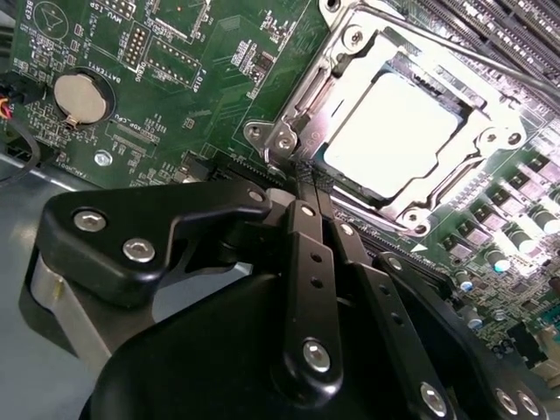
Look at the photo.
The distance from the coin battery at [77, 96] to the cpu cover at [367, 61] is 11.1 cm.
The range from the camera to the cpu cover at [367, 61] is 12.4 cm.
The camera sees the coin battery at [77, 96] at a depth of 13.5 cm.
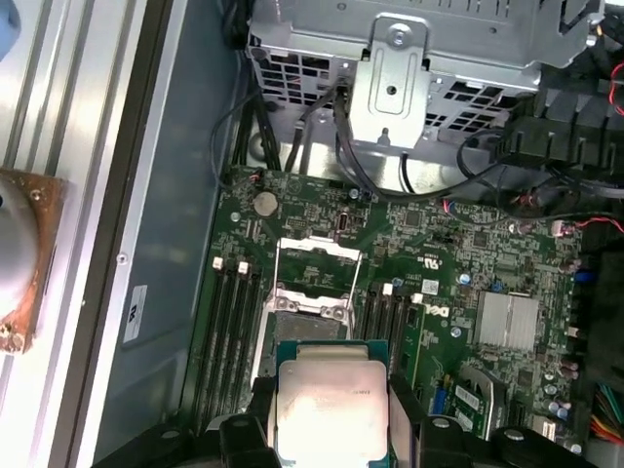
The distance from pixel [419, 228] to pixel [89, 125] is 31.0 cm.
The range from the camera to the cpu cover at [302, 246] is 27.9 cm.
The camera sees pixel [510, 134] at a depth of 25.5 cm.
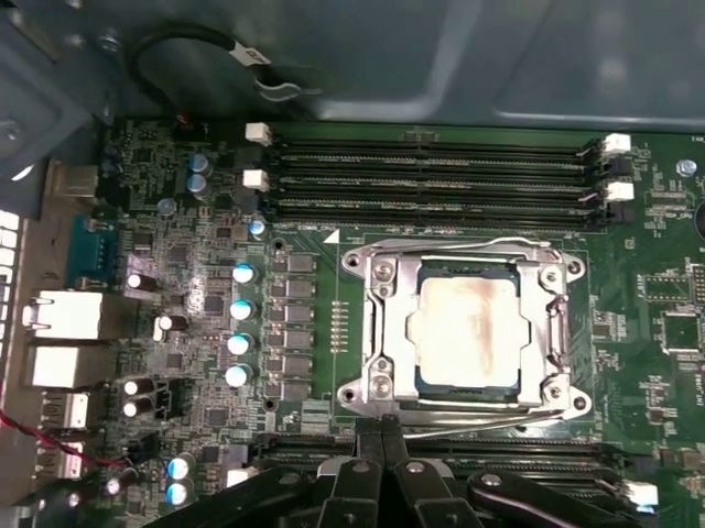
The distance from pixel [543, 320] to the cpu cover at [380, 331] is 6.6 cm.
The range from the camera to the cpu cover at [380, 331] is 17.7 cm.
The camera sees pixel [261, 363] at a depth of 17.9 cm.
